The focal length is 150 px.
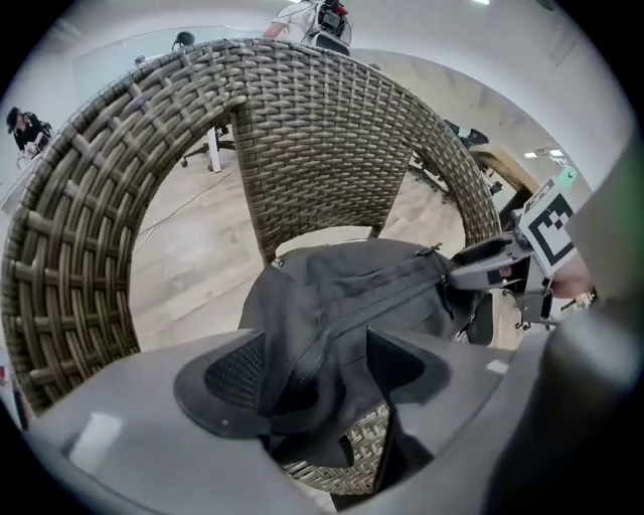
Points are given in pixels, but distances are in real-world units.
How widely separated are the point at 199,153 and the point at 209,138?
0.48 m

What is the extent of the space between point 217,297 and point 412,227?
1.47 metres

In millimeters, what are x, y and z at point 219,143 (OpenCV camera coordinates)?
(-1006, -1143, 1171)

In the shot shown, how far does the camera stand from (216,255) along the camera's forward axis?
2.222ft

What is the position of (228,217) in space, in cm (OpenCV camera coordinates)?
(-54.4, -22.8, 82.8)

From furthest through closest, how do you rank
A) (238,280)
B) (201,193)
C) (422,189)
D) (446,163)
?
(422,189) > (201,193) > (238,280) > (446,163)

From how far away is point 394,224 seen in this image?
1.16 metres

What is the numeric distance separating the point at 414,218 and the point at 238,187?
1556 millimetres

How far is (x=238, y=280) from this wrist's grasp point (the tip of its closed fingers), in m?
0.65

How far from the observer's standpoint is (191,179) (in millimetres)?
963

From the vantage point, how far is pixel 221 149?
1.37m

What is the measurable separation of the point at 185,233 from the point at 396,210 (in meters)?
1.64

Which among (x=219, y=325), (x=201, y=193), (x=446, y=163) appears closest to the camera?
(x=446, y=163)

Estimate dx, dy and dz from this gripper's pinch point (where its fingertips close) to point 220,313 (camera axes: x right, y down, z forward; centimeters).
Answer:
(-41.3, 18.8, 43.3)

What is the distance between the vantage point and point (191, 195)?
863 mm

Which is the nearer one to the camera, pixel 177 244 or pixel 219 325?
pixel 219 325

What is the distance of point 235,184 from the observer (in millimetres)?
1023

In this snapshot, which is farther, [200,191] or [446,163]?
[200,191]

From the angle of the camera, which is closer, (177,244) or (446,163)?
(446,163)

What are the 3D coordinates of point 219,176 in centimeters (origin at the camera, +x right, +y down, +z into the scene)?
(-82.2, -65.7, 104.9)

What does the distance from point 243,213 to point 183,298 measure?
0.58 metres

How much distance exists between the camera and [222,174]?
1.07 metres

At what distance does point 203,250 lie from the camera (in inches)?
26.46

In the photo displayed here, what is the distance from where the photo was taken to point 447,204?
6.183ft

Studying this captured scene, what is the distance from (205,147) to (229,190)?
0.77 metres

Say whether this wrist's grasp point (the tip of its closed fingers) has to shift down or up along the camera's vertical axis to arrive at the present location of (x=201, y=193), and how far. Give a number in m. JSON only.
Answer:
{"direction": "up", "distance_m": 0.501}

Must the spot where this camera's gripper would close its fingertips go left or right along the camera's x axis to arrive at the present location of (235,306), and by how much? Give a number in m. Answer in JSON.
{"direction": "left", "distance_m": 0.357}
